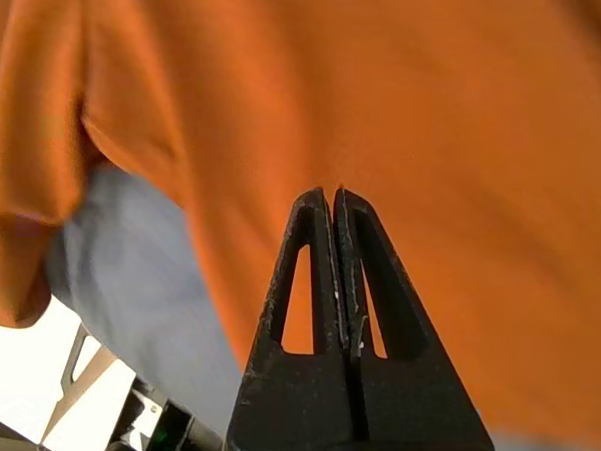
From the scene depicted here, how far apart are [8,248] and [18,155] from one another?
0.07 m

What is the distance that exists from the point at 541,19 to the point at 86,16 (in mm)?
213

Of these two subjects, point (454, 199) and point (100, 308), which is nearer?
point (454, 199)

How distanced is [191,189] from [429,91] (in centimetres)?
12.4

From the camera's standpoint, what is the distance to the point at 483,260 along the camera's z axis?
0.23 m

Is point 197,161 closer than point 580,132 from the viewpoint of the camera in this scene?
No

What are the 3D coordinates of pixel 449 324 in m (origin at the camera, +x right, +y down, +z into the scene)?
(0.070, 0.046, 0.234)

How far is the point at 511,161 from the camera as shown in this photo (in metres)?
0.21

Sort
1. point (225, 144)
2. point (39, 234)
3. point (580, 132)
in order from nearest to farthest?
point (580, 132) < point (225, 144) < point (39, 234)

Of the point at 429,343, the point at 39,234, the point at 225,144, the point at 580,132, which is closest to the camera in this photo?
the point at 429,343

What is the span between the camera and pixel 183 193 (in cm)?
25.2

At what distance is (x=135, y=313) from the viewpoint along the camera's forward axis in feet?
1.09

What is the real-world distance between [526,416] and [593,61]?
0.16 m

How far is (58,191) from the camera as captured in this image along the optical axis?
280mm

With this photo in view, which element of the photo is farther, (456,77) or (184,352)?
(184,352)

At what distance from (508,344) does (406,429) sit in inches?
6.90

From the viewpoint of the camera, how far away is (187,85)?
23.3cm

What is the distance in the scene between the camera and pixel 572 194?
8.20 inches

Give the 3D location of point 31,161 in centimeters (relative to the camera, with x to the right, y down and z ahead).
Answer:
(-15.0, -3.6, 26.7)

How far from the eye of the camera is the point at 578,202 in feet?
0.68

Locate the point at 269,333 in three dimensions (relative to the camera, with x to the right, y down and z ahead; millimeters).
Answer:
(-6, 19, 88)

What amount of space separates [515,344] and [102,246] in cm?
25.1

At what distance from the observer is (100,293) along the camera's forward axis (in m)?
0.34
